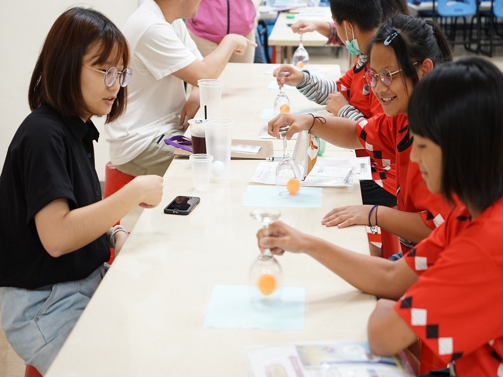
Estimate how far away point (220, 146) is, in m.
2.178
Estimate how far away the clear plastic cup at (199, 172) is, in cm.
203.7
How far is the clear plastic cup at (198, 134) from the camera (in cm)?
227.0
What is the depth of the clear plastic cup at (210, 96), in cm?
268.8
